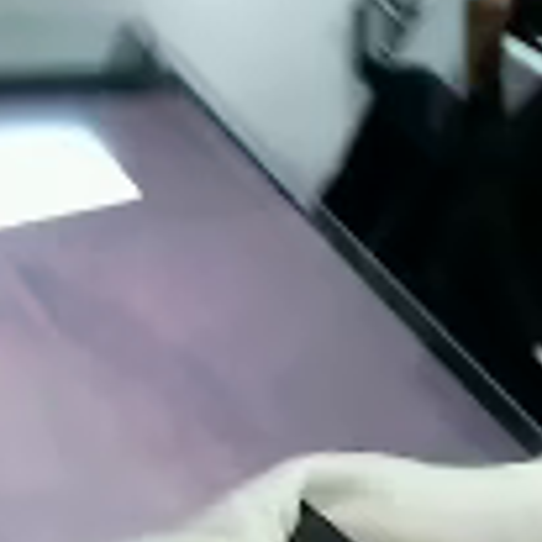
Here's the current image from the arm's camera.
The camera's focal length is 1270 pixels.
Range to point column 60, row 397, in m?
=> 1.03
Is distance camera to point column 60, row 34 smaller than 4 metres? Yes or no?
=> yes
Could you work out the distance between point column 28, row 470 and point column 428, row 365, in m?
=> 0.53
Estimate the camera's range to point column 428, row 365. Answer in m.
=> 1.35
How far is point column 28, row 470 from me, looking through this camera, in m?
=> 0.95
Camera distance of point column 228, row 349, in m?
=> 1.19
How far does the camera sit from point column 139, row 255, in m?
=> 1.23
